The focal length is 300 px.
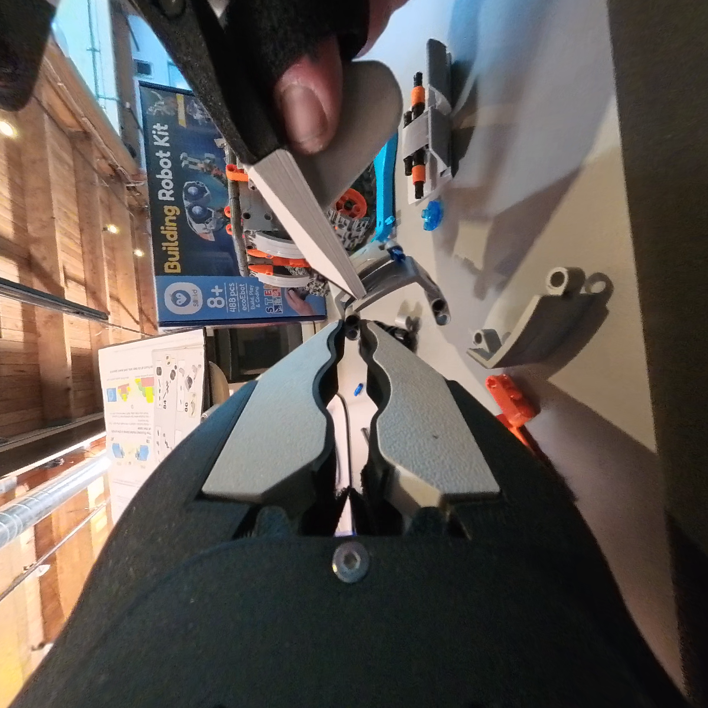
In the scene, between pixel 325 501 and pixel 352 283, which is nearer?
pixel 352 283

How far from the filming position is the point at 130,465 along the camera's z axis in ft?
1.615

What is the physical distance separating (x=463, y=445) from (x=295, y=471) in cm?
4.1

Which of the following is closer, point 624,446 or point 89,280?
point 624,446

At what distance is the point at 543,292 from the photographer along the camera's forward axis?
11.3cm

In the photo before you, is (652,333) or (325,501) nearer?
(652,333)

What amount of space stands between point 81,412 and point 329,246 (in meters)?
5.856

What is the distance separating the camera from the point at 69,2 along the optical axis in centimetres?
426.1

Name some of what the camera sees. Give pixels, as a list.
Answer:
- small black pin (352, 328)

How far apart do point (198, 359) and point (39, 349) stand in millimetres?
4879

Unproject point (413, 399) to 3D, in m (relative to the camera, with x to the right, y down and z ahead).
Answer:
(0.018, 0.013, 0.087)

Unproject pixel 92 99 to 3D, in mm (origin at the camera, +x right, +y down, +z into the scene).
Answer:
(-3653, -3576, 4196)

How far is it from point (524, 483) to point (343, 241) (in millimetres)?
229

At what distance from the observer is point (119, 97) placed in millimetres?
4988

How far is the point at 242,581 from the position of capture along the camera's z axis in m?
0.047

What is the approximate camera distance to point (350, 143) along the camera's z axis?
0.107 meters

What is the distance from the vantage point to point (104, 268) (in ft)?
16.320

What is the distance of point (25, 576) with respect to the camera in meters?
2.477
